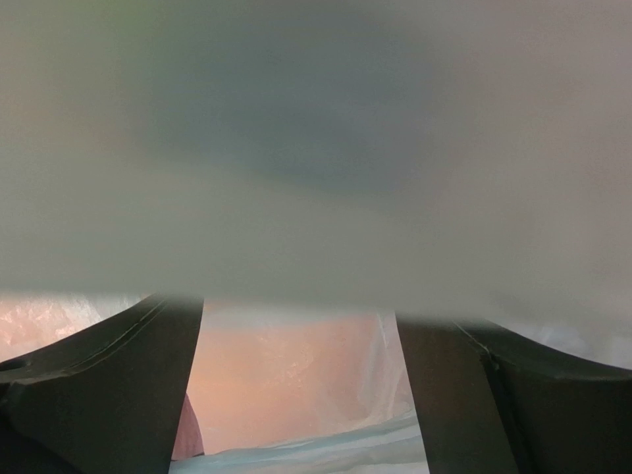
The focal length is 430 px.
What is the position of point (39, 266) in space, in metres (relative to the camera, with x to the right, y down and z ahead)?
(-0.163, 0.018, 0.242)

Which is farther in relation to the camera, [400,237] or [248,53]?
[400,237]

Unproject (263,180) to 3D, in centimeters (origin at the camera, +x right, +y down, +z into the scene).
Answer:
(-3.0, -3.3, 24.3)

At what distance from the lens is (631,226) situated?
0.282 metres

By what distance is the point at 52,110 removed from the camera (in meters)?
0.210

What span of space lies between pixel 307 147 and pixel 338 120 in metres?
0.023

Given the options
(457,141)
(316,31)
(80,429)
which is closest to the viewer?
(80,429)

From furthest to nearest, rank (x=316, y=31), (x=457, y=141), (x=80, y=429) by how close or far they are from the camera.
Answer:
(x=457, y=141) > (x=316, y=31) > (x=80, y=429)

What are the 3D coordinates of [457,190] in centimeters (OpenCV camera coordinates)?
(8.6, -2.8, 26.3)

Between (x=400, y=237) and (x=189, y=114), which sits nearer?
(x=189, y=114)

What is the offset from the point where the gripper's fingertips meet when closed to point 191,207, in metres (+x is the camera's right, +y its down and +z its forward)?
(-0.066, -0.034, 0.094)

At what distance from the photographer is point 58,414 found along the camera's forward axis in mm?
62

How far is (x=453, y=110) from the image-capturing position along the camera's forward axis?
24.0cm

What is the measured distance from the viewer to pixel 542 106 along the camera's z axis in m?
0.246

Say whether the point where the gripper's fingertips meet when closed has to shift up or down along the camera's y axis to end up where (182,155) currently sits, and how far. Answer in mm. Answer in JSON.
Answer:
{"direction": "up", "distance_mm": 61}

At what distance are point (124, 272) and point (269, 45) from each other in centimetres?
15.5

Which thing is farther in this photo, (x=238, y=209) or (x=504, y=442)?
(x=238, y=209)

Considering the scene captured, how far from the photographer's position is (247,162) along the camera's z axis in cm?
23.7

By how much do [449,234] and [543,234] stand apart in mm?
61

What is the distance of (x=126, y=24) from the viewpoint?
0.198m

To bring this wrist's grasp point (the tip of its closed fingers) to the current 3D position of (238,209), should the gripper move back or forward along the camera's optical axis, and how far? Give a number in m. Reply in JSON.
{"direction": "forward", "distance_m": 0.099}

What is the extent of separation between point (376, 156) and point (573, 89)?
0.117 m

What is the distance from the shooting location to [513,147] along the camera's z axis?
0.255m

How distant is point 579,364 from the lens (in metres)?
0.073

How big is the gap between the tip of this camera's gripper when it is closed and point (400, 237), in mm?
137

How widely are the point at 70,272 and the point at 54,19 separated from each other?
0.449 feet

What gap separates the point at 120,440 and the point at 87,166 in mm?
183
